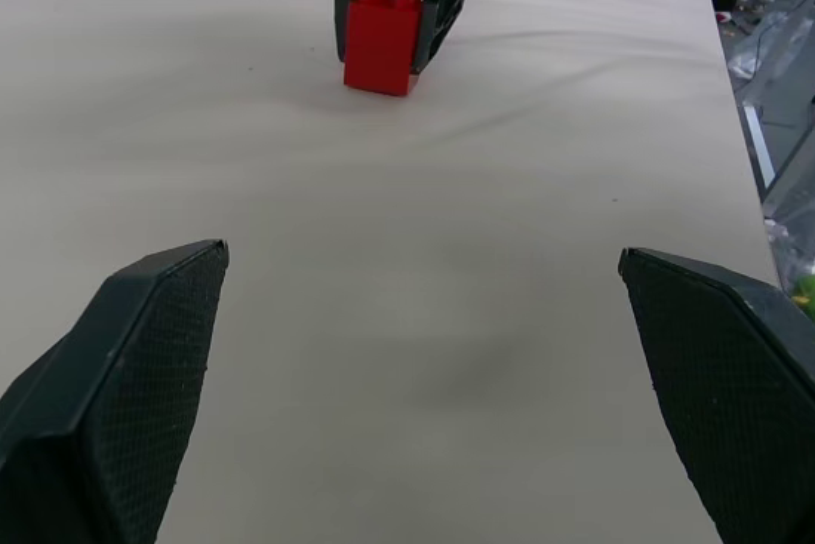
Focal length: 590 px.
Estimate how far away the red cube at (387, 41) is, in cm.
24.9
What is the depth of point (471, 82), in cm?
26.5
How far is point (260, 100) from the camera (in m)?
0.23
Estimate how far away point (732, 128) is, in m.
0.27
